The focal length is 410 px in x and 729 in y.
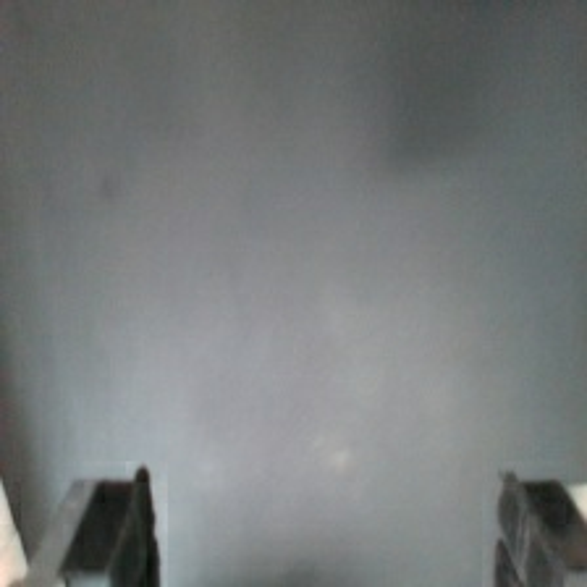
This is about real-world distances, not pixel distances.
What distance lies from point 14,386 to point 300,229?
103mm

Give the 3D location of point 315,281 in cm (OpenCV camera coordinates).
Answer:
(0.6, -0.1, 12.8)

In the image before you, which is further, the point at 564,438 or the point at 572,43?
the point at 564,438

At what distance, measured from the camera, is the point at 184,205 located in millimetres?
125

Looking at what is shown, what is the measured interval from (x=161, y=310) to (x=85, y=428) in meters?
0.039

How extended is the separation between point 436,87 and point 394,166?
16 millimetres

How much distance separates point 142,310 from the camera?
0.443 ft

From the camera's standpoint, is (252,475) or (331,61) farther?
(252,475)

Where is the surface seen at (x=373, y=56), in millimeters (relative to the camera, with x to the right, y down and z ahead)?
(20, -35, 111)

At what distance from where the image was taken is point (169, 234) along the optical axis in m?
0.129

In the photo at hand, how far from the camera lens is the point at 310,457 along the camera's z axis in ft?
0.474

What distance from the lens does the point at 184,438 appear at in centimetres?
14.6

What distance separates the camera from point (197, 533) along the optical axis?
6.09 inches

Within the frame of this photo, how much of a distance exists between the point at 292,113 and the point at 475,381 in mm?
77

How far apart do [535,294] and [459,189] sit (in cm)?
3.3

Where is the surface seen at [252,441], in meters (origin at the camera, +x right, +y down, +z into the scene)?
(-0.016, 0.030, 0.144)

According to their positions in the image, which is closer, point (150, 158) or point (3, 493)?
point (150, 158)

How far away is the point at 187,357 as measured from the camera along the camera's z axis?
0.455 feet

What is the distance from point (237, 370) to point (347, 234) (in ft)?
0.149

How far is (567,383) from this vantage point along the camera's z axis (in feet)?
0.441

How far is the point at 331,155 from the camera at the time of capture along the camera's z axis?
11.8cm
